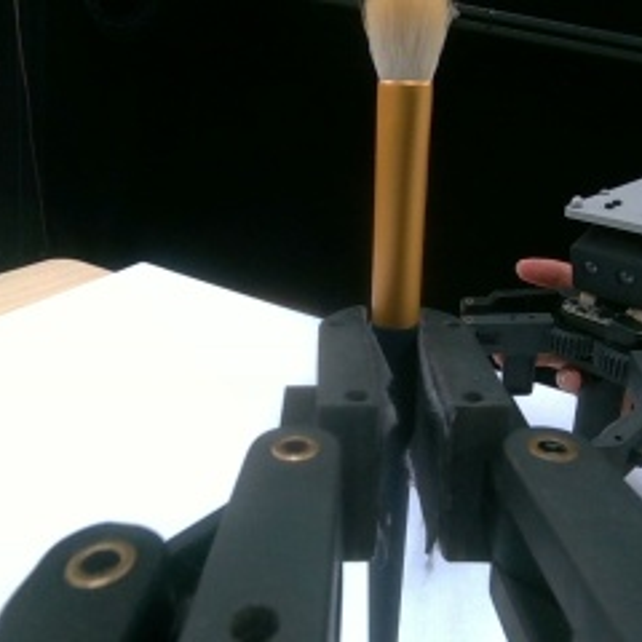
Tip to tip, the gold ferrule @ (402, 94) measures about 41 millimeters.
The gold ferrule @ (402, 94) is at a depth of 89 millimeters.
